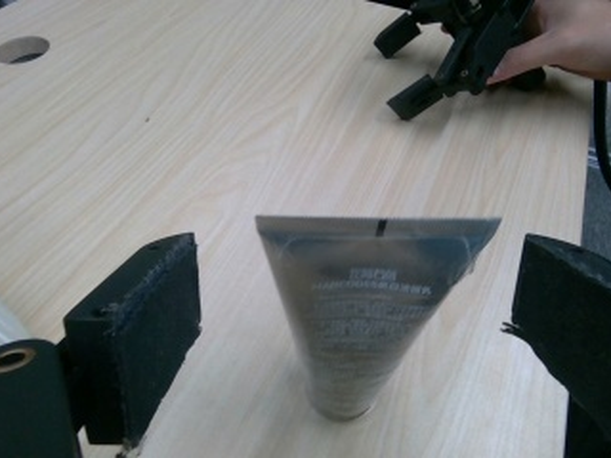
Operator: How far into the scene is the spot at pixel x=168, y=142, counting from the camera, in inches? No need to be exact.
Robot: 13 inches.
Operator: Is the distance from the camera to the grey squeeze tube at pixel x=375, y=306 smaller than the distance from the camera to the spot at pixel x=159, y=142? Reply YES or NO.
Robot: YES.
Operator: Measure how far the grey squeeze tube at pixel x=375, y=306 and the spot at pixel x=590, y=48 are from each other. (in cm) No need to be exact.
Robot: 32 centimetres.
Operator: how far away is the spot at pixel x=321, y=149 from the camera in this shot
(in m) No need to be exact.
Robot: 0.33 metres.
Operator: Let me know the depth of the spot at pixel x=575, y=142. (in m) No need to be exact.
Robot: 0.34 metres.
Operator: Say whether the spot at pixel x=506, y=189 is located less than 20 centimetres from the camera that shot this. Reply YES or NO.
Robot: NO.
